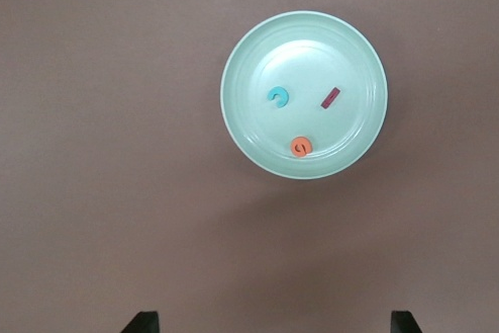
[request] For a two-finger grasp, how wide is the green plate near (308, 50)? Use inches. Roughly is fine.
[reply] Just about 8 in.
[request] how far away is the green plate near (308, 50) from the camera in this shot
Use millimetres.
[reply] Estimated at 466 mm.
